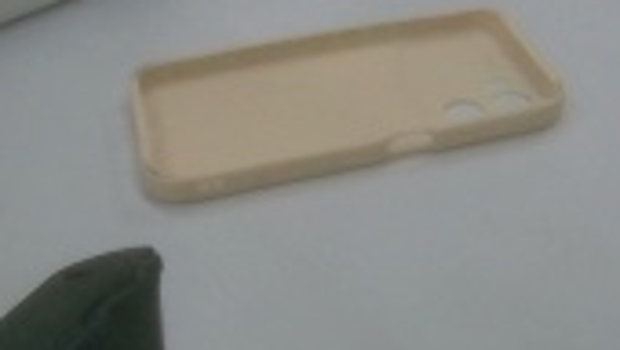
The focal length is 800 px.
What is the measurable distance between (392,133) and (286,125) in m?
0.043

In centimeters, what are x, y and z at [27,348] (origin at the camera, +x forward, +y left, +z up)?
(7.4, 2.5, -1.6)

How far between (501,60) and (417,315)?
0.480ft

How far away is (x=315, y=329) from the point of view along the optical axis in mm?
245

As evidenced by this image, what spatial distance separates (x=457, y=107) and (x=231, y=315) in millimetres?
133

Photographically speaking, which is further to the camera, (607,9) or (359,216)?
(607,9)

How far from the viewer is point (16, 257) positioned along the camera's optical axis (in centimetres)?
28.0

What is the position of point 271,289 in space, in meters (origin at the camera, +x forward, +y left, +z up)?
(0.259, 0.012, -0.038)

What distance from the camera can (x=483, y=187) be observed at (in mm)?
287

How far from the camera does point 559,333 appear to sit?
23.5 centimetres

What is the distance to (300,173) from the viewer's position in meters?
0.295

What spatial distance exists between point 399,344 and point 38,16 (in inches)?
10.02

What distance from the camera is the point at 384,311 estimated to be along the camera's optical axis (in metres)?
0.248

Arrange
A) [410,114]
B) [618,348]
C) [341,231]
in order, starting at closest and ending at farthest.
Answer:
[618,348], [341,231], [410,114]

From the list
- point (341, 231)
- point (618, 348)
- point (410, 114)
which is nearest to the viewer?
point (618, 348)

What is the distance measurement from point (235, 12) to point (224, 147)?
0.330 ft

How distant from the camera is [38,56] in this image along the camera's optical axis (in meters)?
0.370

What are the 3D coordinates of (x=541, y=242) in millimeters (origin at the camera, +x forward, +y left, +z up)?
(264, -79, -23)

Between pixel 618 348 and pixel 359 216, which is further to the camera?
pixel 359 216

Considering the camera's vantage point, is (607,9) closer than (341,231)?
No

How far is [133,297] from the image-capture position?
8.8 centimetres

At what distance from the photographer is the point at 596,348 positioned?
229 millimetres

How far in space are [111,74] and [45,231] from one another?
0.309 ft
